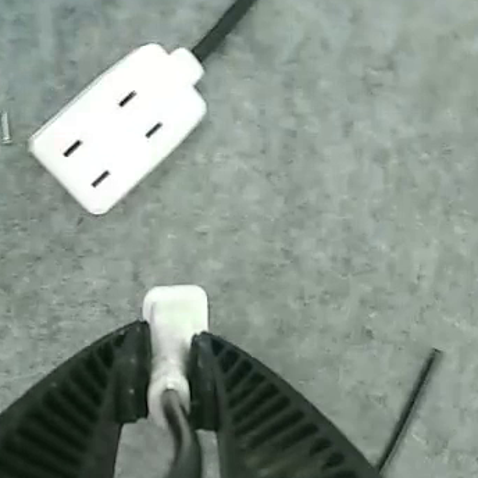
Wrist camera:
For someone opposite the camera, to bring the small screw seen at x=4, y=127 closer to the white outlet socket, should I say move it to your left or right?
Left
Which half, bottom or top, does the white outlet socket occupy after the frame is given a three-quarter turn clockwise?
Bottom
